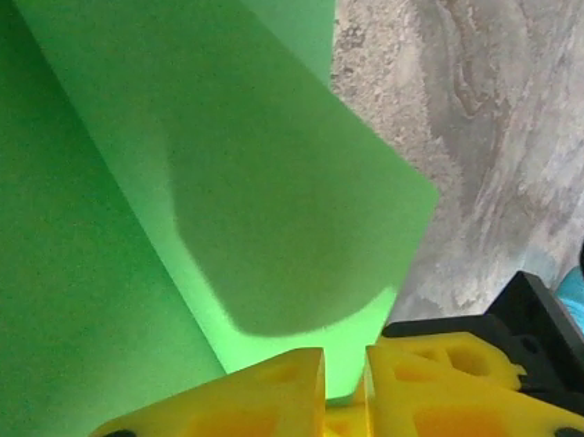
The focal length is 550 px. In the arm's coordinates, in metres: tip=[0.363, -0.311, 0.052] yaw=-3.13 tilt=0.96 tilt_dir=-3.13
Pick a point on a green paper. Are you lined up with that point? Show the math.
Green paper: pixel (94, 187)
Going straight down, the gripper lands at: (208, 304)
Offset right in the image ≈ -0.022 m
Offset up in the image ≈ 0.037 m
Image right, in the arm's axes = (cos(yaw), sin(yaw)) = (cos(-3.13), sin(-3.13)) = (-1.000, -0.012)
Image up, in the arm's axes = (-sin(yaw), cos(yaw)) = (0.012, -1.000)
Move = offset right × image right + offset up × image up = -0.022 × (-1.000, -0.012) + 0.037 × (0.012, -1.000) = (0.022, -0.037) m
Goal = tip + move = (0.363, -0.311) + (0.022, -0.037) = (0.385, -0.348) m
Length of the move = √(0.022² + (-0.037)²) = 0.043 m
Lined up (within 0.02 m)? 0.043 ≥ 0.02, so no
